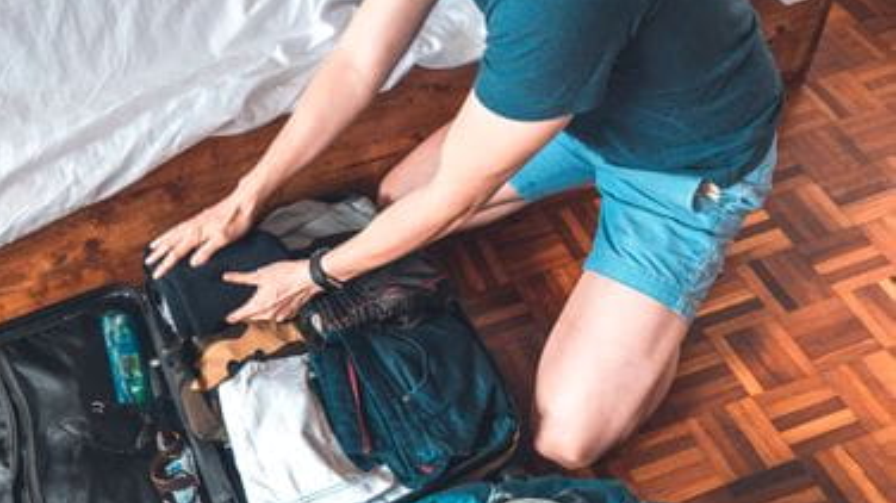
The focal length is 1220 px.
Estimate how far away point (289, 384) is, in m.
1.734
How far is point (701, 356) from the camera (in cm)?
204.2
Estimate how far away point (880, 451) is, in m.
1.919
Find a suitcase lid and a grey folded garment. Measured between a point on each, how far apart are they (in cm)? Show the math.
Suitcase lid: pixel (48, 497), depth ~ 178.9 cm
Grey folded garment: pixel (318, 220), depth ~ 194.0 cm
Offset in the image plane ~ 57.2 cm
Depth offset = 194.0 - 178.9 = 15.1 cm
Distance = sqrt(offset in the image plane**2 + depth offset**2) = sqrt(57.2**2 + 15.1**2) = 59.2 cm
